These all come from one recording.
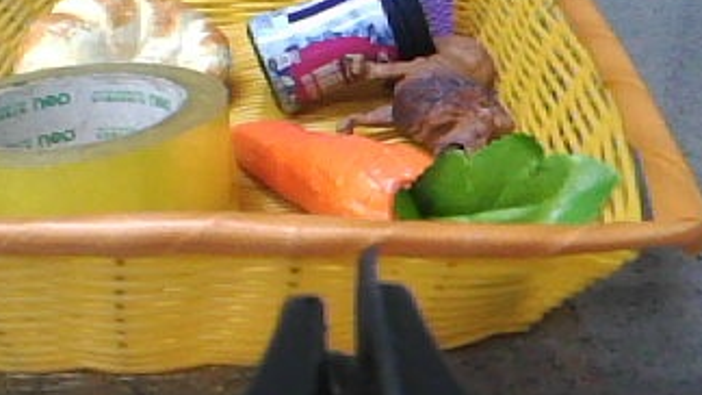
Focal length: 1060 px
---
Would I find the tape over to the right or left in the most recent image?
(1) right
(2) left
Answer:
2
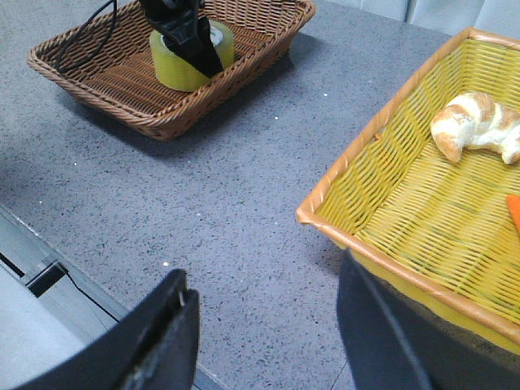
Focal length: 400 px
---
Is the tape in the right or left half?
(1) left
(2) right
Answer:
1
